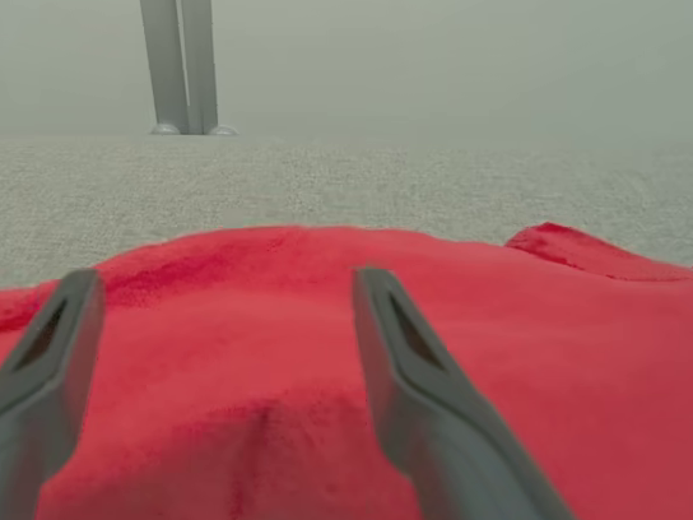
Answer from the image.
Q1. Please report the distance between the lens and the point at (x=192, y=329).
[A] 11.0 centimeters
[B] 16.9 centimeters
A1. [B] 16.9 centimeters

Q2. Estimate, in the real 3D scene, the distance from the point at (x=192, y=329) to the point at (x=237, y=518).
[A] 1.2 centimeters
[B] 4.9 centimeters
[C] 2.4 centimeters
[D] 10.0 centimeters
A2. [B] 4.9 centimeters

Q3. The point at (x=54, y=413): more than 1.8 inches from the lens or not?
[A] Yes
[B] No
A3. [A] Yes

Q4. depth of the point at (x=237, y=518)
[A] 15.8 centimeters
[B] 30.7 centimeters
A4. [A] 15.8 centimeters

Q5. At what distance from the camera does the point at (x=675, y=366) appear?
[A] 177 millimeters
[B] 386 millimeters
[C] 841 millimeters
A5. [A] 177 millimeters

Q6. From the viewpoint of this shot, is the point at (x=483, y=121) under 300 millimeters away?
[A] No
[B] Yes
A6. [A] No

